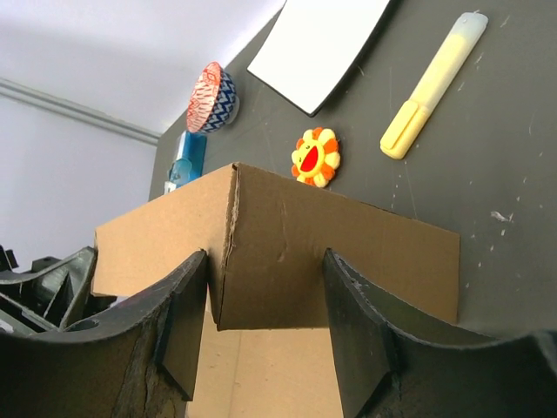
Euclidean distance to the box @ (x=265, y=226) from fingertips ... 20 millimeters.
